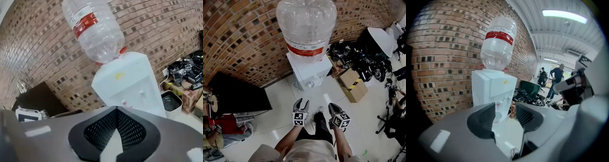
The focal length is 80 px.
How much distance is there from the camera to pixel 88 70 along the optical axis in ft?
2.482

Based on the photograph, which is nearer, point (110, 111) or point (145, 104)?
point (110, 111)

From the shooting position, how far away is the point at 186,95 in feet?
1.311

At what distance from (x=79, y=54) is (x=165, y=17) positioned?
973 mm

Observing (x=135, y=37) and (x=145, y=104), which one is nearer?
(x=145, y=104)

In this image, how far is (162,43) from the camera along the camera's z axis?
1.882ft

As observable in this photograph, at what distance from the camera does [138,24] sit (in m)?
0.536

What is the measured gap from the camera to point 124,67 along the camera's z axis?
0.304 m

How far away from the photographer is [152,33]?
0.546 meters

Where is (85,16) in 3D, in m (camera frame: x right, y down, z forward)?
(-0.079, -0.266, 0.262)

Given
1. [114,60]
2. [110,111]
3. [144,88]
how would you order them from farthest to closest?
[114,60] → [144,88] → [110,111]

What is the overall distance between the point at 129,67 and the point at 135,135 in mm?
274

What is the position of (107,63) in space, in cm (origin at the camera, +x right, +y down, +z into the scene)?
(3.4, -9.8, 41.0)

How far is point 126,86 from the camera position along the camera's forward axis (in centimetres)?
33.9

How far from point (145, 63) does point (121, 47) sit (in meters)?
0.143

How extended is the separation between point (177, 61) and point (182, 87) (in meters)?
0.266

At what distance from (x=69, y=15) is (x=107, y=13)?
19.5 cm

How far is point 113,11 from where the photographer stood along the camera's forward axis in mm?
515

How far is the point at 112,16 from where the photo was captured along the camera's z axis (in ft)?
0.950

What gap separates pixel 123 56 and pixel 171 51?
73.1 centimetres

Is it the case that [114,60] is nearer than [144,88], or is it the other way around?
[144,88]

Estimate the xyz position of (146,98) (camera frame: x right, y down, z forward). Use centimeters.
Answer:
(24.8, 10.7, 37.5)

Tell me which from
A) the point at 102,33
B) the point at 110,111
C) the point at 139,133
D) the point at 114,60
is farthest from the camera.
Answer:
the point at 114,60
